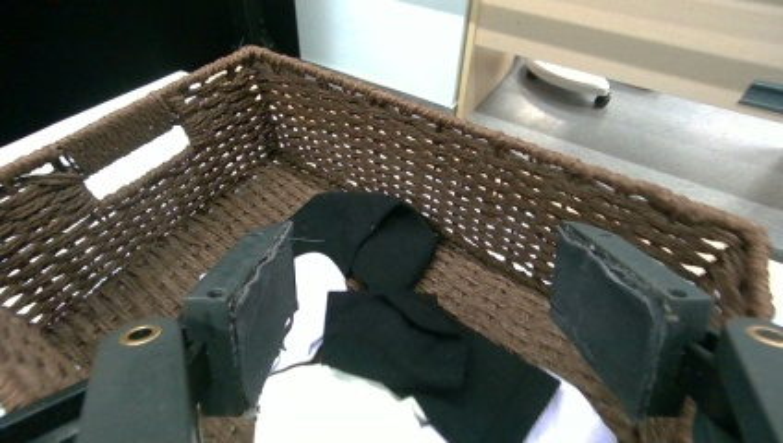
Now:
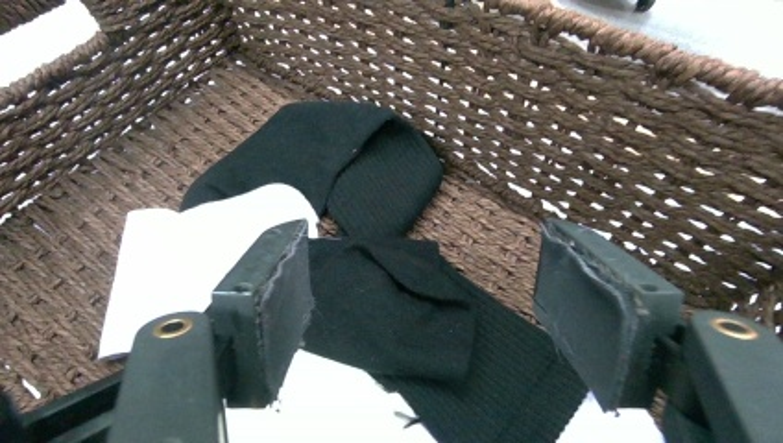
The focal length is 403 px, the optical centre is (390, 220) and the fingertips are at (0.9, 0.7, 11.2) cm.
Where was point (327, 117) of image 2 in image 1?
[350, 203]
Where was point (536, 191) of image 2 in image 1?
[508, 255]
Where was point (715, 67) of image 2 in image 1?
[602, 172]
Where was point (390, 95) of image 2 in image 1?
[396, 186]
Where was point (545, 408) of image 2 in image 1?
[521, 411]
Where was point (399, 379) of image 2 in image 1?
[413, 391]
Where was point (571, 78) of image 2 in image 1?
[521, 177]
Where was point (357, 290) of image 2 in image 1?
[380, 327]
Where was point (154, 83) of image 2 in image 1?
[216, 179]
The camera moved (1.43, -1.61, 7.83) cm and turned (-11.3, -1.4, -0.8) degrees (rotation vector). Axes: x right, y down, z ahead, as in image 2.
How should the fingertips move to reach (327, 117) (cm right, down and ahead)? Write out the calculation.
Match in image 1: (350, 203)
Lens distortion: small
Without the rotation = (350, 203) rotated by (11.3, 1.4, 0.8) degrees = (360, 121)
Shift in x = 360 − 327 = 33 px
Pixels from centre = 360 − 390 = -30 px
Depth = (focal length × move right − pixels from centre × move ahead) ÷ shift = (403 × 1.43 − (-30) × 7.83) ÷ 33 = (576.29 − (-234.9)) ÷ 33 = 811.19 ÷ 33 = 24.6 cm
Right of the camera = (x − centre x) × depth ÷ focal length = (327 − 390) × 24.6 ÷ 403 = -3.8 cm
Down from the camera = (y − centre y) × depth ÷ focal length = (117 − 220) × 24.6 ÷ 403 = -6.3 cm
Offset = (right, down, depth) − fingertips = (-3.8, -6.3, 24.6) − (0.9, 0.7, 11.2) = (-4.7, -7.0, 13.4) cm
Between the fingers? no
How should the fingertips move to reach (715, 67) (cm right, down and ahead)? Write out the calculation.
Match in image 1: (602, 172)
Lens distortion: small
Without the rotation = (602, 172) rotated by (11.3, 1.4, 0.8) degrees = (626, 90)
Shift in x = 626 − 715 = -89 px
Pixels from centre = 626 − 390 = 236 px
Depth = (focal length × move right − pixels from centre × move ahead) ÷ shift = (403 × 1.43 − 236 × 7.83) ÷ (-89) = (576.29 − 1847.88) ÷ (-89) = -1271.59 ÷ (-89) = 14.3 cm
Right of the camera ≈ 11.7 cm
Down from the camera ≈ -5.5 cm
Offset = (right, down, depth) − fingertips = (11.7, -5.5, 14.3) − (0.9, 0.7, 11.2) = (10.8, -6.2, 3.1) cm
Between the fingers? no
